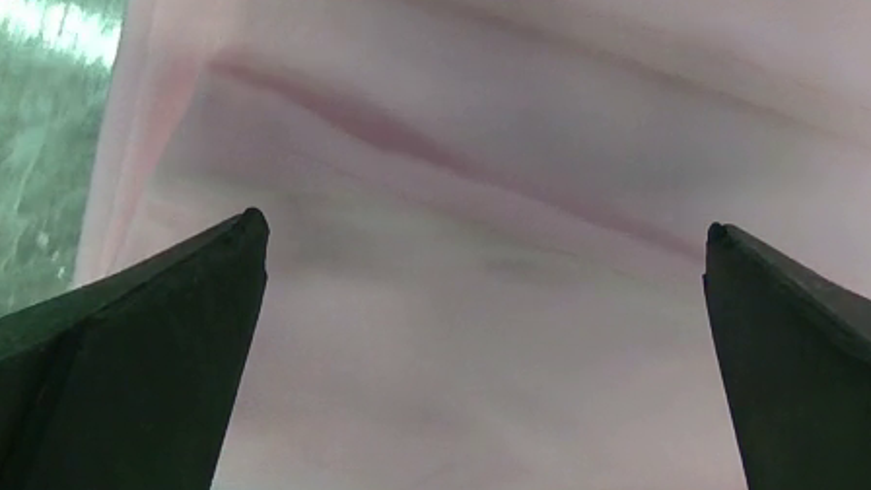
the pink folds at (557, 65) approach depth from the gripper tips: 4.5 cm
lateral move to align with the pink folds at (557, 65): right: 1.5 cm
